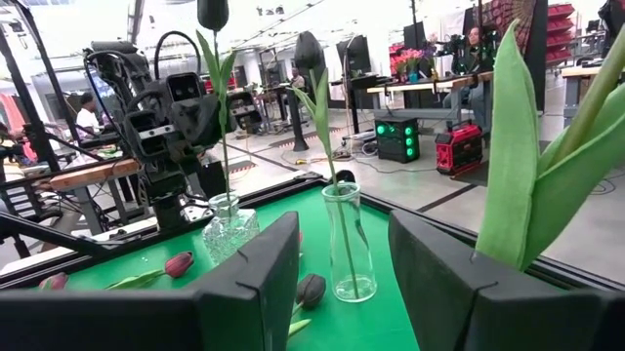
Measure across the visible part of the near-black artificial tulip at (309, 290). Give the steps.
Physical span ~ 4.3 cm
Opposite edges: (301, 307), (318, 275)
Apparent span = sqrt((318 - 301)**2 + (307 - 275)**2) = 36 px
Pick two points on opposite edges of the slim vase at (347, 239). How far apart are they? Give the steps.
Physical span ~ 14.7 cm
Opposite edges: (339, 184), (356, 301)
Apparent span = sqrt((356 - 339)**2 + (301 - 184)**2) = 118 px
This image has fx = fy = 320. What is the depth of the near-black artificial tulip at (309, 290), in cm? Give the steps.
Distance from the camera = focal length * physical span / apparent span = 320 * 4.3 / 36 = 38.2 cm
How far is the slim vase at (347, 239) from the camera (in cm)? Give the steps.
Distance from the camera = focal length * physical span / apparent span = 320 * 14.7 / 118 = 39.9 cm
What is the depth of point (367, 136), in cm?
420.3
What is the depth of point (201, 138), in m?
0.419
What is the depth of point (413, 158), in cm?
350.0
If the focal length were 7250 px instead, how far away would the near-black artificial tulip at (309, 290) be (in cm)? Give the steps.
Distance from the camera = focal length * physical span / apparent span = 7250 * 4.3 / 36 = 866.0 cm
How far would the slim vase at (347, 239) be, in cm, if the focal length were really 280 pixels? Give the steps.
Distance from the camera = focal length * physical span / apparent span = 280 * 14.7 / 118 = 34.9 cm
